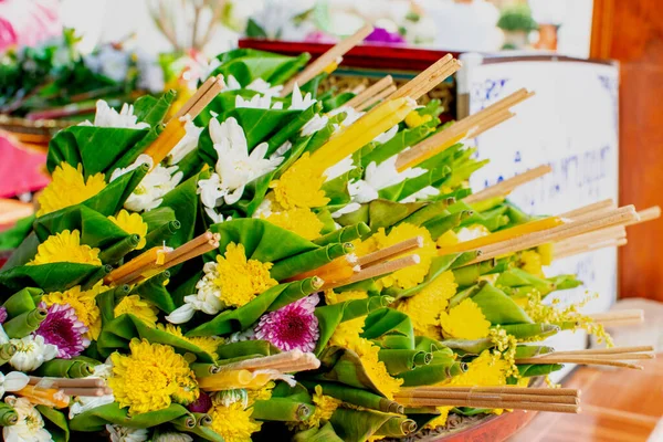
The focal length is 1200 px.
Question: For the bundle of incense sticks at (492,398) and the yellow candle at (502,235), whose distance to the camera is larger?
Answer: yellow candle

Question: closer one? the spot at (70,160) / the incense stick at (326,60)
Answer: spot at (70,160)

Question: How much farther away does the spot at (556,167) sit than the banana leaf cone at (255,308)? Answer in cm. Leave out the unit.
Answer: 49.4

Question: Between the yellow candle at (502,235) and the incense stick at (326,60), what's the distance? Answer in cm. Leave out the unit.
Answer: 25.3

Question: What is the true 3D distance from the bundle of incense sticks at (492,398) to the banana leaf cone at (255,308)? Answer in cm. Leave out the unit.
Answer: 18.7

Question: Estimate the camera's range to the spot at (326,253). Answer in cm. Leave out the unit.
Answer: 88.6

